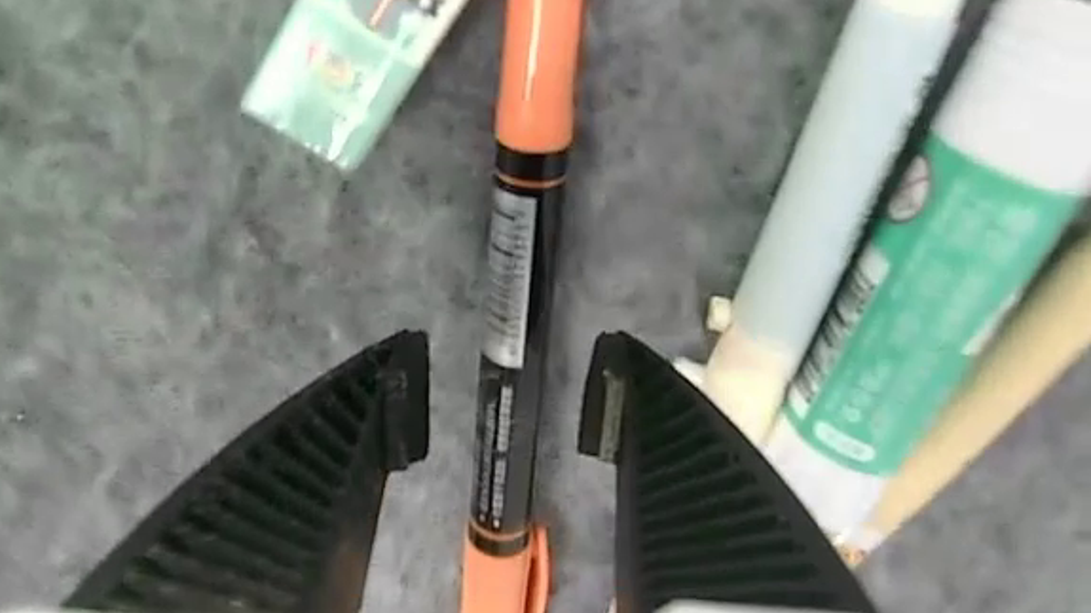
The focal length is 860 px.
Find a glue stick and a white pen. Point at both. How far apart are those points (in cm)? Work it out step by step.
Glue stick: pixel (949, 279), depth ≈ 12.3 cm
White pen: pixel (864, 128), depth ≈ 12.0 cm
Difference across the image ≈ 2.5 cm
Depth difference = 12.3 - 12.0 = 0.3 cm
Total distance = √(difference across the image² + depth difference²) = √(2.5² + 0.3²) = 2.5 cm
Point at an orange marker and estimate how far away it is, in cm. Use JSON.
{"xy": [520, 147], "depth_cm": 12.5}
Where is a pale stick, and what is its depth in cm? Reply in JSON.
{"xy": [1017, 374], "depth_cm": 13.9}
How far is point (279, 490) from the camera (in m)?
0.094
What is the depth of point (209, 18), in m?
0.123
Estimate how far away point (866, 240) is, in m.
0.134
